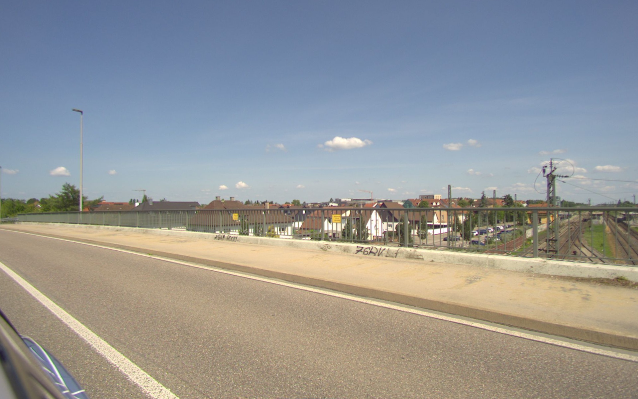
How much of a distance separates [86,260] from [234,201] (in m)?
51.9

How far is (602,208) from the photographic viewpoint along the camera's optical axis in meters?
5.34

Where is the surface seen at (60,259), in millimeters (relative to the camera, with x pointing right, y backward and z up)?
(-7420, -9711, -1741)

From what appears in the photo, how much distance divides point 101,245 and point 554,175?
24.0m

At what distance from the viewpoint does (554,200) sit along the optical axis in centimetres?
1998

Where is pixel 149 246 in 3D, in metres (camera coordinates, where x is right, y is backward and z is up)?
(-5.49, -11.05, -1.57)

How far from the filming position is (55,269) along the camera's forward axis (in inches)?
316

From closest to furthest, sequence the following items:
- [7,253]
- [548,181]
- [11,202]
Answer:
[7,253] < [548,181] < [11,202]

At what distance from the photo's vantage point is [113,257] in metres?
9.88

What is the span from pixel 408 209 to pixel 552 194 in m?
17.9

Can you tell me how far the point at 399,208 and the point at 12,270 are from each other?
368 inches

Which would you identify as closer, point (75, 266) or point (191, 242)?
point (75, 266)

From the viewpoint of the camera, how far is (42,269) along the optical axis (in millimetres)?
8019

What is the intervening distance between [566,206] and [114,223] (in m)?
21.0

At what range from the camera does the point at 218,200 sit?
191ft

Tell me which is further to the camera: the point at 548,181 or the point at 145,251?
the point at 548,181

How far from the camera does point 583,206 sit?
5.50 m

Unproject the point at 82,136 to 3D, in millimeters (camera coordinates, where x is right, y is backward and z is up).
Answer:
(-17248, -24666, 4452)

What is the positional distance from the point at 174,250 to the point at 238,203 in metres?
51.9

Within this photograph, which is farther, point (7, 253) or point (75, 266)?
point (7, 253)

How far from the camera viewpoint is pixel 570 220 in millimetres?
5649

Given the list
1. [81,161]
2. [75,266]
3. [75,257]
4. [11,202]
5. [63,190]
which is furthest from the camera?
[11,202]

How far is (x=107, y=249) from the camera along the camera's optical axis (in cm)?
1190
